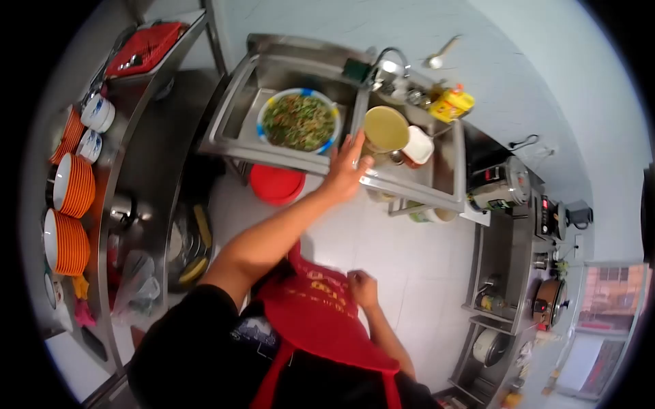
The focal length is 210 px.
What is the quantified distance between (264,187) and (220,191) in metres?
0.30

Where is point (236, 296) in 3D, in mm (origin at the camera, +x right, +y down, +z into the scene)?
(-170, 134, 300)

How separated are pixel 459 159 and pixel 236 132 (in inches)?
43.03

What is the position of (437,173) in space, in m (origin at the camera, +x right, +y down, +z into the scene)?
(0.538, -0.231, 1.046)

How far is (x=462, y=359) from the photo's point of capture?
167.9cm

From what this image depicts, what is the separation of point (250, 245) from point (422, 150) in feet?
3.52

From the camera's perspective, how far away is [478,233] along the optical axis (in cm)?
180.1

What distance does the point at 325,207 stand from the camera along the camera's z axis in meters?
0.40

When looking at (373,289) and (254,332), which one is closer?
(254,332)

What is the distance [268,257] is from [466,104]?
1.03 meters

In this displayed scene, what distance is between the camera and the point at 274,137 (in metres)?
0.81

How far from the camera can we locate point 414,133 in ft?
3.56

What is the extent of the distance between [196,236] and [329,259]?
3.113 ft

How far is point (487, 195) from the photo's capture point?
133.8cm

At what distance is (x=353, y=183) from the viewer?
1.323 ft

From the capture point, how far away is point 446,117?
88.9cm

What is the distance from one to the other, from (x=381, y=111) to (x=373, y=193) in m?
0.79

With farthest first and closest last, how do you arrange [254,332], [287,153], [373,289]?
[287,153] → [373,289] → [254,332]

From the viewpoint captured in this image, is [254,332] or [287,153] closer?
[254,332]

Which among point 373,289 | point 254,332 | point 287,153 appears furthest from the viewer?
point 287,153

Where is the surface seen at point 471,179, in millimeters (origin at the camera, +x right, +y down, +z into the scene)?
(1062, -289, 1426)

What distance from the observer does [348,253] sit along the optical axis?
150.5 cm
